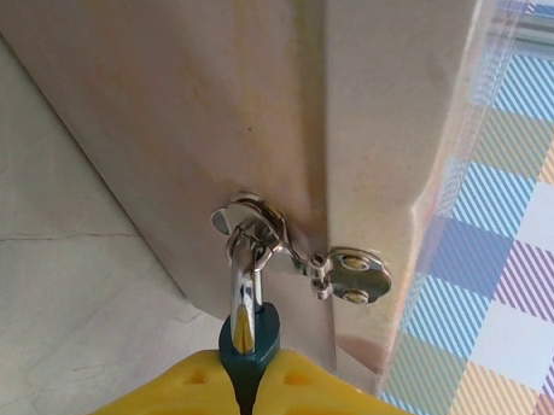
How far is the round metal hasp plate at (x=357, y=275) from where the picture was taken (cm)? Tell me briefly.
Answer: Approximately 9.3 cm.
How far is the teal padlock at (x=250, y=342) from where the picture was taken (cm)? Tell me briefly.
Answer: Approximately 8.5 cm.
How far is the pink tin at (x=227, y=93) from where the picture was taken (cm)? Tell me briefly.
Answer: Approximately 7.2 cm.
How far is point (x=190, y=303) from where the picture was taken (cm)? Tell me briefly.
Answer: Approximately 21.2 cm.
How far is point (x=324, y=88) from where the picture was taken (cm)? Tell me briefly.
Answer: Approximately 6.2 cm.
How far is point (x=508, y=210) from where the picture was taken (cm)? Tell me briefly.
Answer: Approximately 68.3 cm.
